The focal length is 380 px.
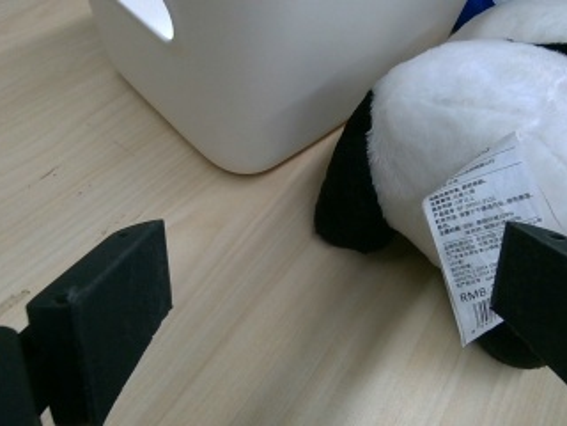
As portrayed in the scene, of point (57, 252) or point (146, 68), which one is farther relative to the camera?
point (146, 68)

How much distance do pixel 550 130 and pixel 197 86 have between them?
0.163 meters

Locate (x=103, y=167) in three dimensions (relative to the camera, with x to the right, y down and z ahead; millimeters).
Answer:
(-116, -29, 251)

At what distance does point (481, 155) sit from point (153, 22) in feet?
0.567

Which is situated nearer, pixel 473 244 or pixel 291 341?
pixel 473 244

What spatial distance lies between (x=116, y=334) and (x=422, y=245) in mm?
146

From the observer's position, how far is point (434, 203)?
0.428 feet

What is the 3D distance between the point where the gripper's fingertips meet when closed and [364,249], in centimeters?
11.8

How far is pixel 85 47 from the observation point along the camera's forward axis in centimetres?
31.1

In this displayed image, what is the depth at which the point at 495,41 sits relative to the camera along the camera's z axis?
0.159 m

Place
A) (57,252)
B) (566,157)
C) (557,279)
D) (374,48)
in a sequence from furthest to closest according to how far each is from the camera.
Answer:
(374,48) > (57,252) > (566,157) > (557,279)

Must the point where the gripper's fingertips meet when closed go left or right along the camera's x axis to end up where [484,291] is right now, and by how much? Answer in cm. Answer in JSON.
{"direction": "right", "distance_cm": 5.1}

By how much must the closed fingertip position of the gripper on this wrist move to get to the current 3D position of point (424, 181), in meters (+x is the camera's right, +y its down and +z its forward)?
(0.043, -0.019, 0.042)

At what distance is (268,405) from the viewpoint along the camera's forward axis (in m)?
0.185

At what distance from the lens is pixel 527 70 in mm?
140

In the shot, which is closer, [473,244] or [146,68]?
[473,244]

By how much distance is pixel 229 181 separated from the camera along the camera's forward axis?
254mm

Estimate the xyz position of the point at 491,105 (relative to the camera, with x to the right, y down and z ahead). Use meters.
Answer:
(0.075, -0.038, 0.134)

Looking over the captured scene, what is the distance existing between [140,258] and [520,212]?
0.115 metres

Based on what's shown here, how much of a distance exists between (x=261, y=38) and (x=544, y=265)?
0.144 metres

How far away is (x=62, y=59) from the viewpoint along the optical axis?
301 millimetres

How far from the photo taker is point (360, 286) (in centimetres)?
22.3

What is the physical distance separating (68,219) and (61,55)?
15.4cm

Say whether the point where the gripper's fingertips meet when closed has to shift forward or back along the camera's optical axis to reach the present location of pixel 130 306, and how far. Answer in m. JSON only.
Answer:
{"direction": "back", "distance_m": 0.034}

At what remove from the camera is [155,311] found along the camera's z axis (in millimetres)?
89

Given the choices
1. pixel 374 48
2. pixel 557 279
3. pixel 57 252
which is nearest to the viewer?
pixel 557 279

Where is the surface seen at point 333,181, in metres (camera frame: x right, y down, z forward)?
(0.027, -0.017, 0.206)
